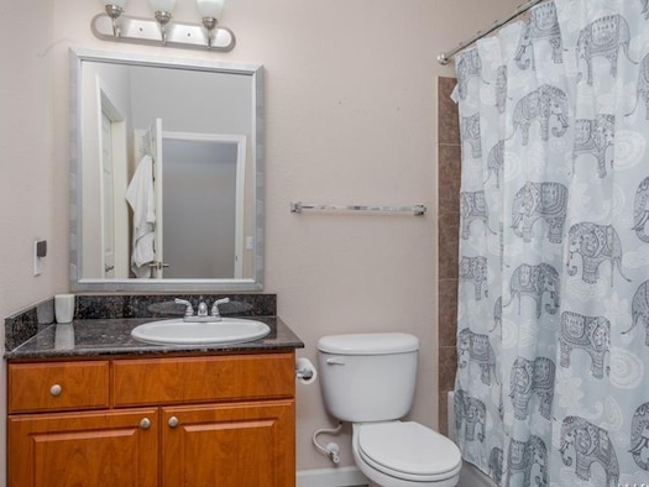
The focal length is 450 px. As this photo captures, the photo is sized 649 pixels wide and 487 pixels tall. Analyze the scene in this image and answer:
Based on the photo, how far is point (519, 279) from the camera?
1638 mm

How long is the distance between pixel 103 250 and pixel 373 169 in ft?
4.20

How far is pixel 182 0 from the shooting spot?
1.95 m

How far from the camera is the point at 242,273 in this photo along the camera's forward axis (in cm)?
200

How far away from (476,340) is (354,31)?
1.54 m

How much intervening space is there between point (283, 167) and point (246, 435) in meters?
1.15

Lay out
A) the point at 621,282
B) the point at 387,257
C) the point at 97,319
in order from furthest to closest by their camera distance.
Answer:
the point at 387,257, the point at 97,319, the point at 621,282

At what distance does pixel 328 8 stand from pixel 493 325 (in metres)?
1.61

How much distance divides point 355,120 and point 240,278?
92cm

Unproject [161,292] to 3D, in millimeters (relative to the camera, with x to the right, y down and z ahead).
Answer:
(-714, 213, 1929)

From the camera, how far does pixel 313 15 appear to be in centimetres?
209

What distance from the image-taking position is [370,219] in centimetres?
217

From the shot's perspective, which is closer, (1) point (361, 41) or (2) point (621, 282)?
(2) point (621, 282)

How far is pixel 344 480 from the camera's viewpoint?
6.97 ft

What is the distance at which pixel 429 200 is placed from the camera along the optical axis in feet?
7.37

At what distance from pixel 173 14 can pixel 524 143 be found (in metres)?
1.55

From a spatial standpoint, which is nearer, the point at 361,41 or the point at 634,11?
the point at 634,11

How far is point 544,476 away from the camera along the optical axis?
163 cm

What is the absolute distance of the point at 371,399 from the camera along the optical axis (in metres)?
1.94

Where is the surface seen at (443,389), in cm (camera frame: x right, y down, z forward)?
(58, 72, 226)

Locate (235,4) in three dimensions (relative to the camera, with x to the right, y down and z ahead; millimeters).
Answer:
(-403, -1079, 2005)

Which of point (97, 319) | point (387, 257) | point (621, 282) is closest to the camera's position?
point (621, 282)
